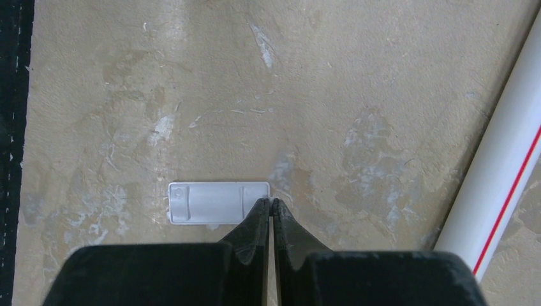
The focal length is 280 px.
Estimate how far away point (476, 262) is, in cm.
14.0
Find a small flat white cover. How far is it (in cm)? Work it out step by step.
Location: (211, 203)
Edge pixels: (219, 182), (219, 224)
Span in pixels = 224 - 182 = 42 px
Real span: about 2.5 cm
Distance = focal length * real span / span in pixels = 280 * 2.5 / 42 = 16.7 cm
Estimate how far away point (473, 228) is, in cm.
14.1
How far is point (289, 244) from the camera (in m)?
0.08
